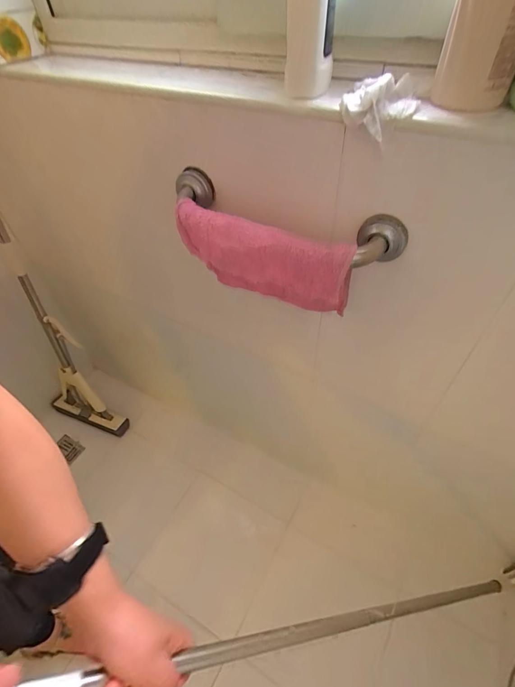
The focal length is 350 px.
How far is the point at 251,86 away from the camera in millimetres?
505

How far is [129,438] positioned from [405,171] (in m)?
1.183

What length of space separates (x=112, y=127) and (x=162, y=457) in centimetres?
100.0

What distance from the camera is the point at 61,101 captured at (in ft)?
1.781

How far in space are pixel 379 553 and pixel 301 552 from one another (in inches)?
8.43

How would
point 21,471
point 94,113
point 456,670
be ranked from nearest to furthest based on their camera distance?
point 21,471 → point 94,113 → point 456,670

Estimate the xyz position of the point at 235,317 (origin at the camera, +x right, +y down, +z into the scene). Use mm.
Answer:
(-46, -53, 738)

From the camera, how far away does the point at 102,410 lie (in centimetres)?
121.4

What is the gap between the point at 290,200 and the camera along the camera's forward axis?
0.501 m

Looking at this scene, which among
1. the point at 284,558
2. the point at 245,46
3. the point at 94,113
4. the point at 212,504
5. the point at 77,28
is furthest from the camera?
the point at 212,504

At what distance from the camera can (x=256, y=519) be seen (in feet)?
3.566

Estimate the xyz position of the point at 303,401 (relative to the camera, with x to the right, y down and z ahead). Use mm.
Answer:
(102, 129, 790)

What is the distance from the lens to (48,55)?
618 mm

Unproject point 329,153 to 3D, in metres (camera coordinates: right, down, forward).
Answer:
(0.082, -0.216, 0.405)

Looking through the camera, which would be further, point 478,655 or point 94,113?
point 478,655

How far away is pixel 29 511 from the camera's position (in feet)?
0.993

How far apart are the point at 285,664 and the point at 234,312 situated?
850 millimetres

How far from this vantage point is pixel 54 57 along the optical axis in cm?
61.6

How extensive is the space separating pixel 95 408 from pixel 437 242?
114.6 cm

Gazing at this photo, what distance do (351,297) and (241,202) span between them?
0.237 metres

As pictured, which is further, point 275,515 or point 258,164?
point 275,515

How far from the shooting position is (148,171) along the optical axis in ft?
1.823
